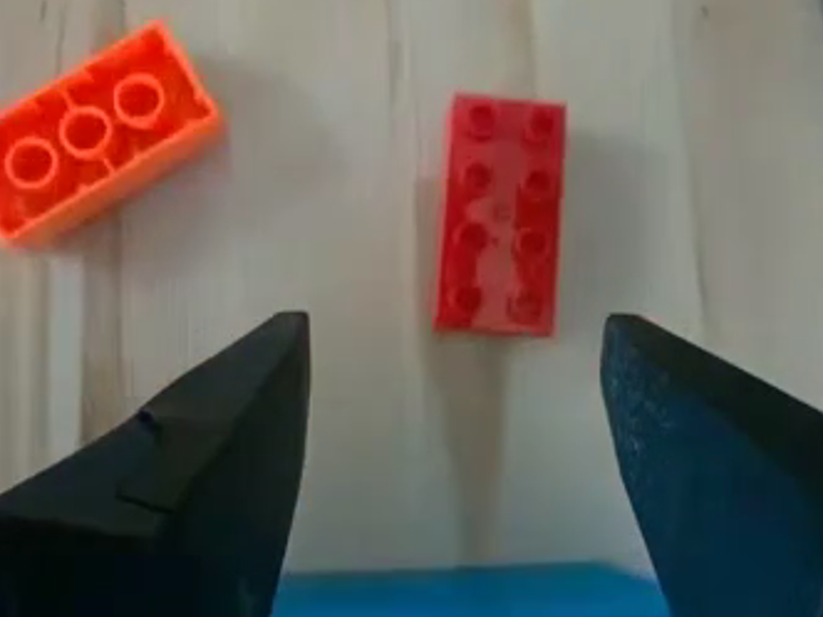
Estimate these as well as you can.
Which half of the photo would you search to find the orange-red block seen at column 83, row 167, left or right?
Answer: left
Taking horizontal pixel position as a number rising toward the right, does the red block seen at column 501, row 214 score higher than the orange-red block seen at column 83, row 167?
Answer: yes
